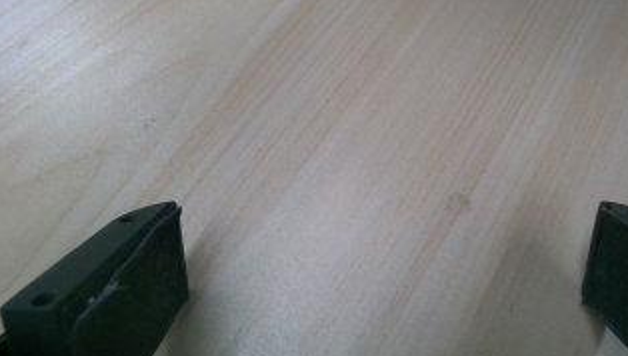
Operator: How far is the spot at <311, 43> from where the picture was taken, in metres? Just the number.
Robot: 0.137
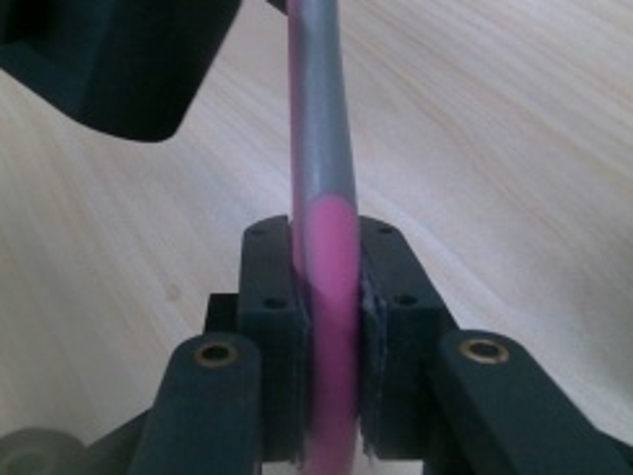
Operator: How far is the spot at <276, 185> from where the picture was taken, in metres? Just the number.
Robot: 0.212
